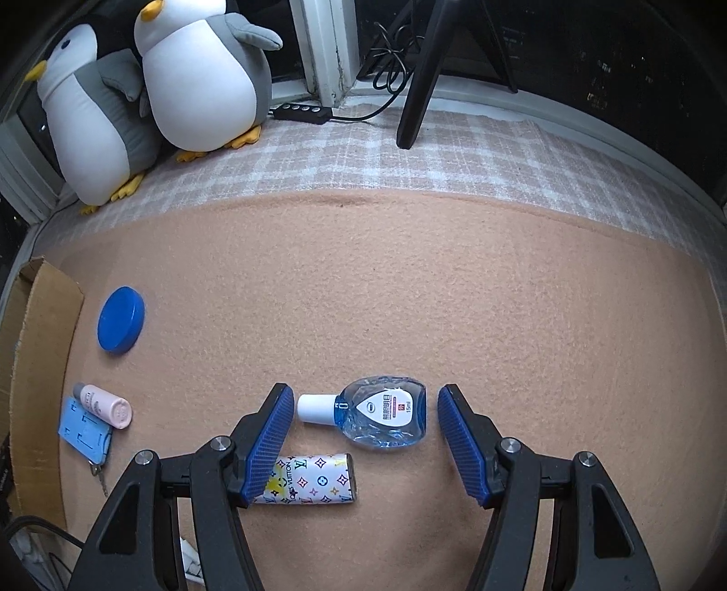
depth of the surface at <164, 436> Approximately 0.123 m.
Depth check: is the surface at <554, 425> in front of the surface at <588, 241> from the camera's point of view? yes
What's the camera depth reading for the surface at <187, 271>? The depth is 0.165 m.
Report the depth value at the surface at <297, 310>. Looks like 0.148 m.
